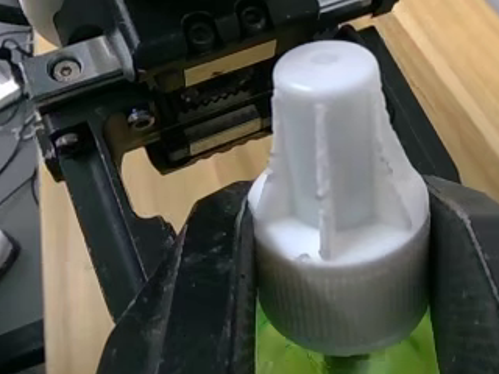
Taking its longest dimension, the white ribbed cap measures about 4.5 cm.
To fit around the white ribbed cap, the fingers should spread 2.5 cm.
In camera coordinates, the white ribbed cap has a depth of 7.9 cm.
